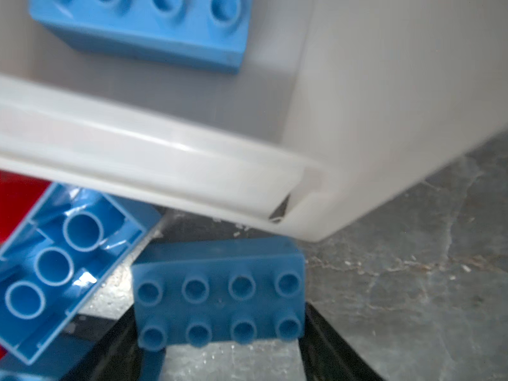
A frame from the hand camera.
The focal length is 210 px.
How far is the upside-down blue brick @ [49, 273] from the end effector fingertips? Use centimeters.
6.7
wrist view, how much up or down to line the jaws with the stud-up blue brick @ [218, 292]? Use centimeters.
2.3 up
